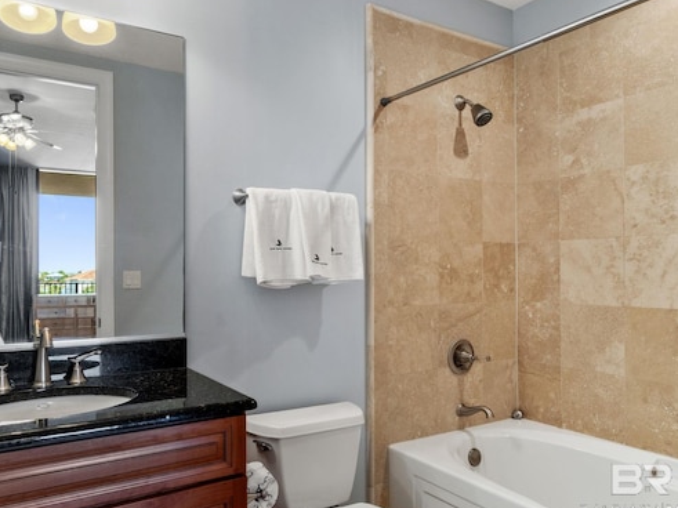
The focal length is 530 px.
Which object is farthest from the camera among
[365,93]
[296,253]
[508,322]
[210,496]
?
[508,322]

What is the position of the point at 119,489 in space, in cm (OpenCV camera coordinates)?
(-51, 55, 120)

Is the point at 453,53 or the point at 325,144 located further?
the point at 453,53

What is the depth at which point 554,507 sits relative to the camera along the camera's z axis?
2.35 meters

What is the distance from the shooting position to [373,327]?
232 cm

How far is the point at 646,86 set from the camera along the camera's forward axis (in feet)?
7.68

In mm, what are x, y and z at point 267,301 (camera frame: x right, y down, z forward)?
(-280, 185, 2049)

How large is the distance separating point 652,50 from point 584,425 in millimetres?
1683

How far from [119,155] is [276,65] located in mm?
716

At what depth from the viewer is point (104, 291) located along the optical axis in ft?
5.70

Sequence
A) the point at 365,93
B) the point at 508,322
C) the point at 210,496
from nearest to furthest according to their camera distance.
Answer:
the point at 210,496 → the point at 365,93 → the point at 508,322

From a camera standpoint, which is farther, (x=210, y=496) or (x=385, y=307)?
(x=385, y=307)

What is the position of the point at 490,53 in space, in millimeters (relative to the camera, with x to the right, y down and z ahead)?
(783, -1041, 2820)

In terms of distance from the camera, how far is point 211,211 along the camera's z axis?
1922 millimetres

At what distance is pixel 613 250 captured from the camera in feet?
8.03

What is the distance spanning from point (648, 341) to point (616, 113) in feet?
3.30

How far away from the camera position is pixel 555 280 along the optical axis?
269cm

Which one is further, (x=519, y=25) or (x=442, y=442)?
(x=519, y=25)

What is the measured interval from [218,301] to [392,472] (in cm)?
109

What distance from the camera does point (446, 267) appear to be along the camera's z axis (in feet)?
8.48

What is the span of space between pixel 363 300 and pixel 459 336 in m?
0.61

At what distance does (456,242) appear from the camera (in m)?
2.63

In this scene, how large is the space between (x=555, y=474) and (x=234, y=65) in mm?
2185
